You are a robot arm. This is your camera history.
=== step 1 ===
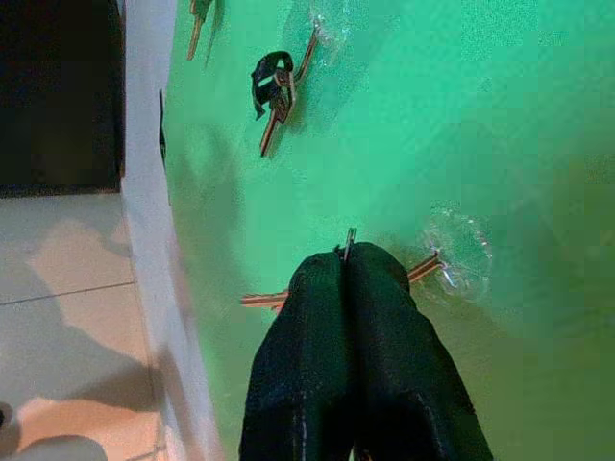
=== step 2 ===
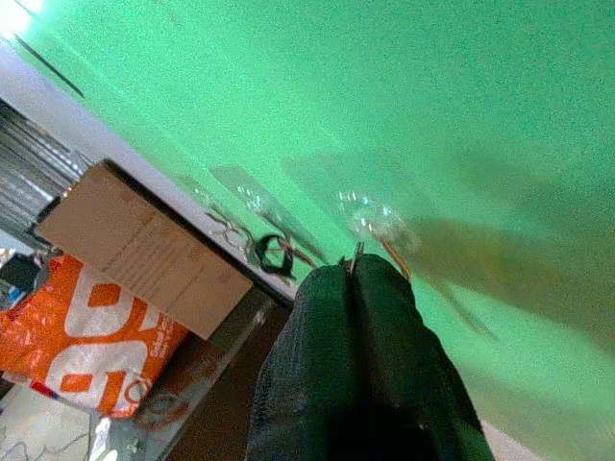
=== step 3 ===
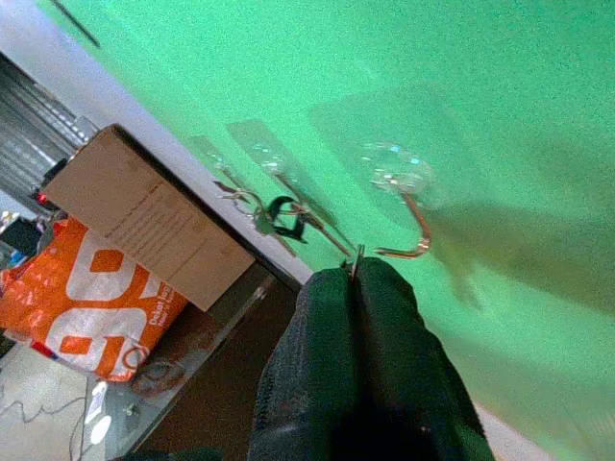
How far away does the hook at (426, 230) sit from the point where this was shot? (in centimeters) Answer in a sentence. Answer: From the lens, the hook at (426, 230) is about 11 centimetres away.
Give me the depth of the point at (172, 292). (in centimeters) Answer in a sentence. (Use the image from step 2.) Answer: The camera is separated from the point at (172, 292) by 85 centimetres.
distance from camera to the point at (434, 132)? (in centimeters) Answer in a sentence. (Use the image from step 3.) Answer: Along the camera's viewing axis, the point at (434, 132) is 9 centimetres out.
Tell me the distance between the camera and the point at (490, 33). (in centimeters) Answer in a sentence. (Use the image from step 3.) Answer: From where the picture was taken, the point at (490, 33) is about 6 centimetres away.
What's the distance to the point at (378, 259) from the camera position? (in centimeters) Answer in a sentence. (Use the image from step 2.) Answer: Seen from the camera, the point at (378, 259) lies at a depth of 9 centimetres.
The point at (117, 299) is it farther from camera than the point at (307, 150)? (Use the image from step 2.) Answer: Yes
